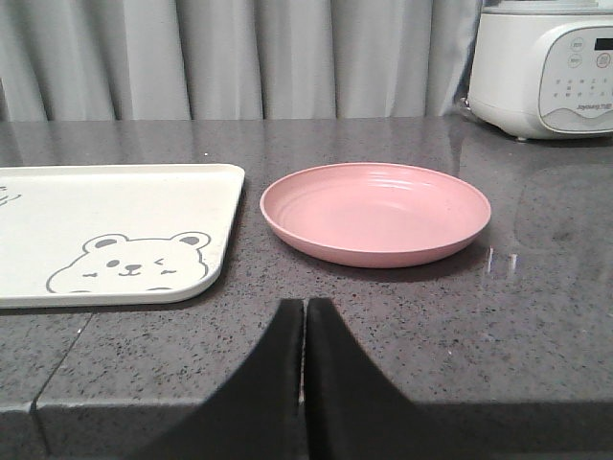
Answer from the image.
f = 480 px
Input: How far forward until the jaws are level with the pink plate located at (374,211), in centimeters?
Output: 31.8 cm or so.
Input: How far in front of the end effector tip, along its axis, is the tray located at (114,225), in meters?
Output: Around 0.301 m to go.
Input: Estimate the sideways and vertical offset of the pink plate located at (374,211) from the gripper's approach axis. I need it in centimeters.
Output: Shift 6.8 cm to the right and 8.6 cm down.
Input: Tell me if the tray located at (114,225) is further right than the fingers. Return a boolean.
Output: False
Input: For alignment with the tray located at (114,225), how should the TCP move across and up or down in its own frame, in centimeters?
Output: To center the tray located at (114,225) on the tool axis, the gripper moves 17.1 cm to the left and 9.2 cm down.
